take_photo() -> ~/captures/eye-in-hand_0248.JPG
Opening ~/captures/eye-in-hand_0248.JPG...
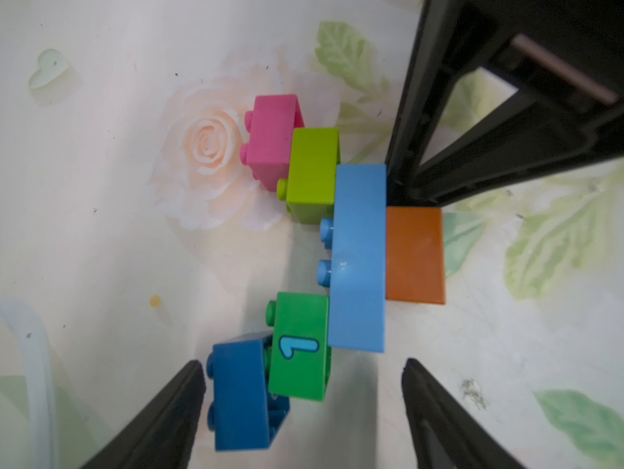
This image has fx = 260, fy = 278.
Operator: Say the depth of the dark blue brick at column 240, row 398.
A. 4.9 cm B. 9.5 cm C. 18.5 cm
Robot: B. 9.5 cm
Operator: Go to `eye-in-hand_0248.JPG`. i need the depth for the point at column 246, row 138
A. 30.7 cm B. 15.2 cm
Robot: B. 15.2 cm
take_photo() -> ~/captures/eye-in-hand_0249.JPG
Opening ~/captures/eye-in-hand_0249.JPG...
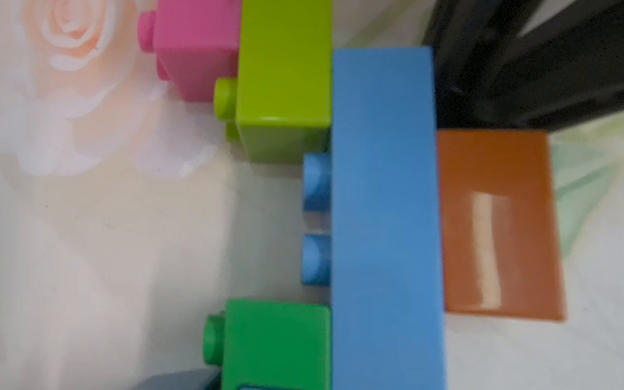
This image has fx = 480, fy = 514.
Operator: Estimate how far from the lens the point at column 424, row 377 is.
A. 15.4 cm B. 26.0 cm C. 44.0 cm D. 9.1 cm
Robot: D. 9.1 cm
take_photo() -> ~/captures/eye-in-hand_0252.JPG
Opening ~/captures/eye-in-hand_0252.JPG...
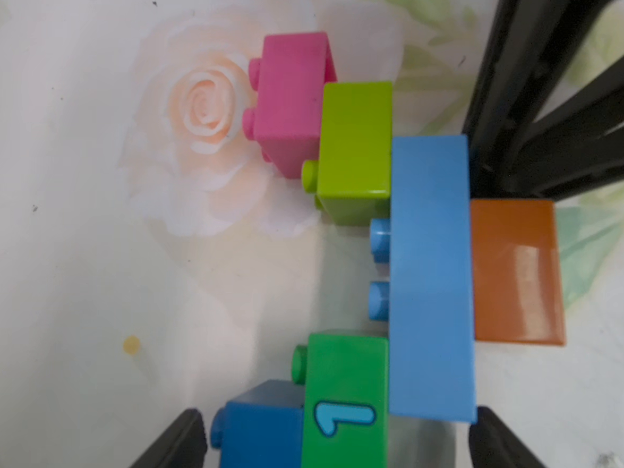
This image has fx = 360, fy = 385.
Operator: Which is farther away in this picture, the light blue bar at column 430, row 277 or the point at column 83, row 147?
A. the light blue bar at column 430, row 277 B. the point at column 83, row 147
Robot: B. the point at column 83, row 147
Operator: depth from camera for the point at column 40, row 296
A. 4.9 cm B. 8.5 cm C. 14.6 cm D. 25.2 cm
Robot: C. 14.6 cm
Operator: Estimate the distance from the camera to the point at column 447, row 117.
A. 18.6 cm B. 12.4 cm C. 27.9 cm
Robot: B. 12.4 cm
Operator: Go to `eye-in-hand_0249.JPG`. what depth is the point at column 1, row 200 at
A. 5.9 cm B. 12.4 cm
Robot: B. 12.4 cm
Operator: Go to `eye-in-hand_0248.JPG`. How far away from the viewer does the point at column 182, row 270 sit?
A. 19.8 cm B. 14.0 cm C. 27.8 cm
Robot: B. 14.0 cm
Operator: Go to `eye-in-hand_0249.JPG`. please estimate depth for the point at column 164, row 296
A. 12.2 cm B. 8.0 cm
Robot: A. 12.2 cm
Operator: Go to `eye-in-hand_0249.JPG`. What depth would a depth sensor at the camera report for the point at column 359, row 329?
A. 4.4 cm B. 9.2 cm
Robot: B. 9.2 cm
